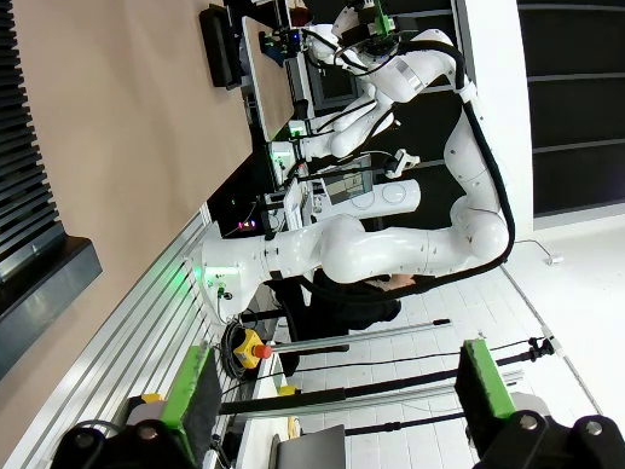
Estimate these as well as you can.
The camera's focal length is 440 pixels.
(1) I'm trying to tell which is farther from the camera, pixel (x=451, y=4) or pixel (x=12, y=268).
1. pixel (x=12, y=268) 2. pixel (x=451, y=4)
Solution: 2. pixel (x=451, y=4)
(2) Please report the distance between the lens and pixel (x=518, y=61).
1. 7 feet 2. 14 feet 3. 4 feet
Solution: 2. 14 feet
(3) Please estimate how far pixel (x=518, y=61) lies from pixel (x=451, y=4).
1. 2 feet 2. 3 feet
Solution: 2. 3 feet
(4) Does the camera see pixel (x=599, y=67) at a greater distance than pixel (x=18, y=414)?
1. Yes 2. No
Solution: 1. Yes
(5) Distance from pixel (x=599, y=67) to pixel (x=18, y=414)?
1. 6 feet 2. 11 feet 3. 3 feet 4. 20 feet
Solution: 4. 20 feet
